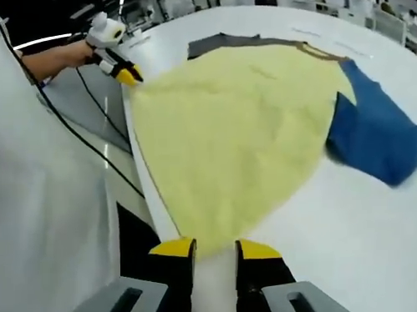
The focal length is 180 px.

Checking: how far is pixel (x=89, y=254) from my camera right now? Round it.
15 centimetres
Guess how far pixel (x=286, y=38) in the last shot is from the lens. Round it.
37 centimetres
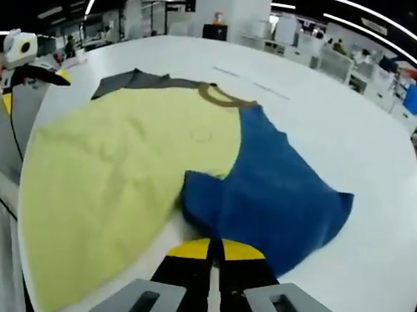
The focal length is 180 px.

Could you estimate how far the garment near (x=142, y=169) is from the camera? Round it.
19 centimetres
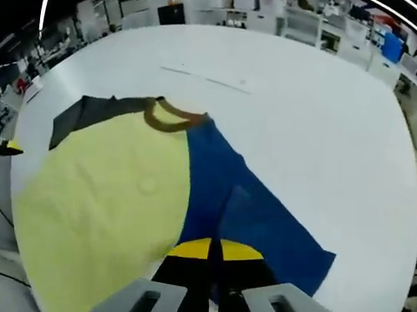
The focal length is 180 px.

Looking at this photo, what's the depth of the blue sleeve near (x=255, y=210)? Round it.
19 centimetres
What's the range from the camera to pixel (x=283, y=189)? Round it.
21 centimetres
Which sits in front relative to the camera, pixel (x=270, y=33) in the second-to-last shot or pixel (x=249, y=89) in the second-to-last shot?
pixel (x=249, y=89) in the second-to-last shot
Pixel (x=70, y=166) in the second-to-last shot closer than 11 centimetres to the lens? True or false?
false
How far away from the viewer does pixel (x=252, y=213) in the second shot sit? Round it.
15 centimetres
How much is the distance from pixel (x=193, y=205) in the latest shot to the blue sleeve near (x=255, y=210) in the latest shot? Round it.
7 centimetres
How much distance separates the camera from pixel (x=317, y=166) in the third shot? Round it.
22 centimetres
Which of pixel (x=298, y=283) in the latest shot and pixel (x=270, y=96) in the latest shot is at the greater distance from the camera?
pixel (x=270, y=96) in the latest shot
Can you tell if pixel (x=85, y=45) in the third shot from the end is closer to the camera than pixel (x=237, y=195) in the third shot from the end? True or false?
false
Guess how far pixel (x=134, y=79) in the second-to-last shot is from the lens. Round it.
43 centimetres
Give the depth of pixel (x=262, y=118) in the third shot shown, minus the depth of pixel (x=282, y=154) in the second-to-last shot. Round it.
6 centimetres
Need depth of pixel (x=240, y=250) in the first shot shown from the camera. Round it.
9 centimetres
